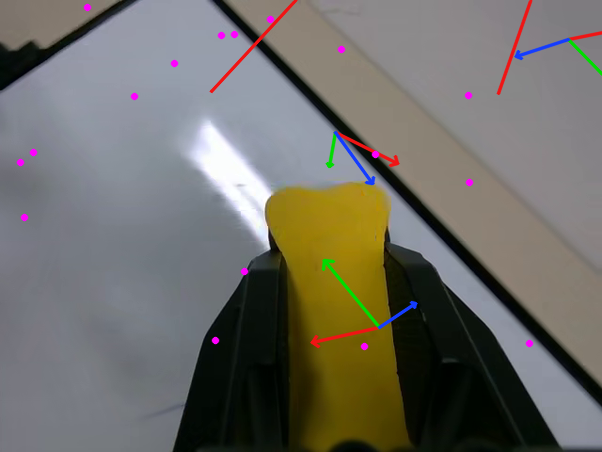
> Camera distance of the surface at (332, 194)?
Approx. 106 millimeters
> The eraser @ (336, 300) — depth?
Approx. 89 millimeters
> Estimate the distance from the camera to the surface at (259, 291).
Approx. 75 millimeters
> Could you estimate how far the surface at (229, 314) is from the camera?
Approx. 72 millimeters
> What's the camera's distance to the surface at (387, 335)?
Approx. 86 millimeters
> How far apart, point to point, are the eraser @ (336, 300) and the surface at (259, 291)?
Approx. 23 millimeters
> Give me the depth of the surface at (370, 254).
Approx. 95 millimeters
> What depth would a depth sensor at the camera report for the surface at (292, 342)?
Approx. 85 millimeters
